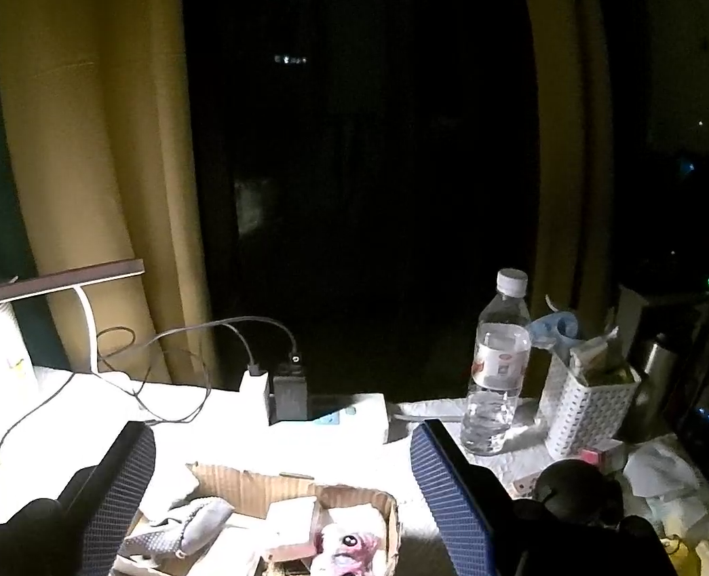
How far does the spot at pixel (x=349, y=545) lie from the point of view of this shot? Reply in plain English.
Depth: 29.9 cm.
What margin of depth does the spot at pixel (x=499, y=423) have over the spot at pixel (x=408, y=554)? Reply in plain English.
Approximately 10.7 cm.
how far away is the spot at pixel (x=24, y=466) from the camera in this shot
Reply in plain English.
The camera is 36.8 cm from the spot at pixel (x=24, y=466).
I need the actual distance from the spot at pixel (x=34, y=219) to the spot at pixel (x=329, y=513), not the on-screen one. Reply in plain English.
I get 56.8 cm.
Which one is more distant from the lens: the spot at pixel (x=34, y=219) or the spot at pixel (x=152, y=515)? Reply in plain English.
The spot at pixel (x=34, y=219) is farther.
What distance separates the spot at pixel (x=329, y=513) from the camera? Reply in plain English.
It's about 34.2 cm away.
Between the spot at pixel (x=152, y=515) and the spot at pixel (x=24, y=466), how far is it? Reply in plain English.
About 22.0 cm, straight-line.
